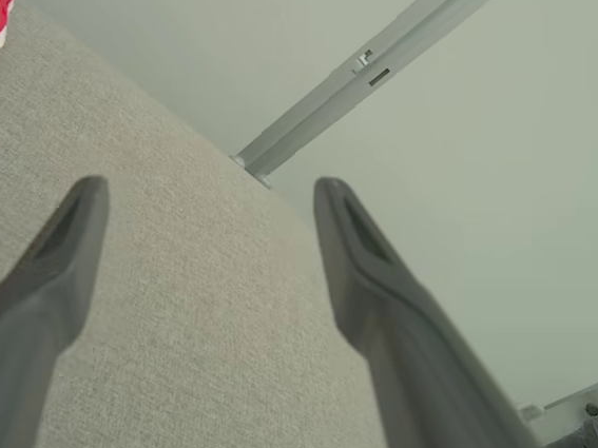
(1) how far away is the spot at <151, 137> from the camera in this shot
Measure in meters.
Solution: around 0.381 m
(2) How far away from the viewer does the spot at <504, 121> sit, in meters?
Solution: around 0.857 m
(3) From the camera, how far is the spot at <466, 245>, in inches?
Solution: around 40.3 in
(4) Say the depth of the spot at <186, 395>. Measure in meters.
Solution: around 0.263 m
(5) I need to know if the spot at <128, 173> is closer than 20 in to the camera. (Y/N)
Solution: Y
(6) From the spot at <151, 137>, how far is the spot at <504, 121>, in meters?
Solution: around 0.644 m
